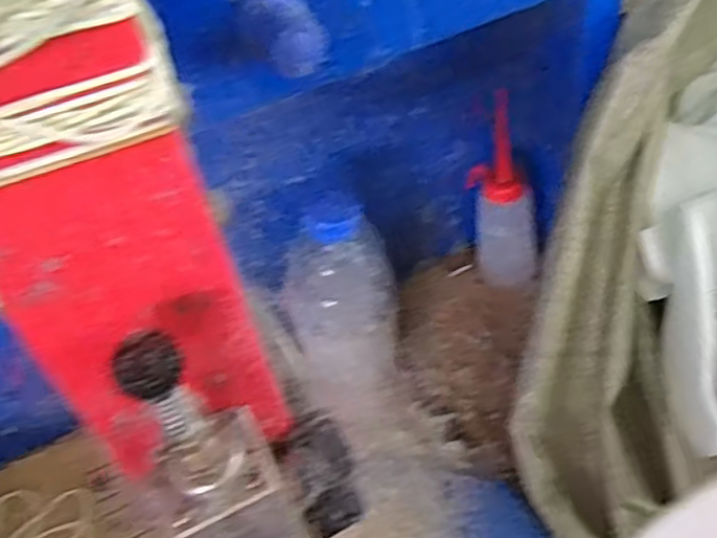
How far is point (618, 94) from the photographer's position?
1.522ft

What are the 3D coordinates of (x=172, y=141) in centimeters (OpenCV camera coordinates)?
(-4.5, -3.1, 18.2)

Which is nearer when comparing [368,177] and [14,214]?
[14,214]

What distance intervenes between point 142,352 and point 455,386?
458mm

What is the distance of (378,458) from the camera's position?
1.981 feet

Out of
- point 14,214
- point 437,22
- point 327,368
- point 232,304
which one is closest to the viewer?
point 14,214

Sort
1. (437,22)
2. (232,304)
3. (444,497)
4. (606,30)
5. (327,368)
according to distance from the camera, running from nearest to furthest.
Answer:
1. (232,304)
2. (437,22)
3. (606,30)
4. (444,497)
5. (327,368)

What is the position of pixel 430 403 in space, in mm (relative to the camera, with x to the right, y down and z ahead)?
(59, 111, 616)

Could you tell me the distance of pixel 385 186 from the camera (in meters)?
0.652

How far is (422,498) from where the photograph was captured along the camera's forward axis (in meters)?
0.552

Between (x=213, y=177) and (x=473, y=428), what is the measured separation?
0.279 meters

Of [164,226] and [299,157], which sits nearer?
[164,226]

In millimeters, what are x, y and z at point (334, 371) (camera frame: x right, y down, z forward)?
(-19, 84, 613)

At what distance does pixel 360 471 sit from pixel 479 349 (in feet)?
0.492

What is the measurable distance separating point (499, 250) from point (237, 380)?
1.519 ft

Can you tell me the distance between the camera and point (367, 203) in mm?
651

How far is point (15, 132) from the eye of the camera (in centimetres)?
16.0

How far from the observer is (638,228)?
0.491 meters

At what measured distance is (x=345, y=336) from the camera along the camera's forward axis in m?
0.577

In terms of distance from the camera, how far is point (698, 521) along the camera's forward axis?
28.4 centimetres

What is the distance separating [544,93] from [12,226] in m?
0.564

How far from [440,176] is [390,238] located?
72mm

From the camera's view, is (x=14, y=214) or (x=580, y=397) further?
(x=580, y=397)
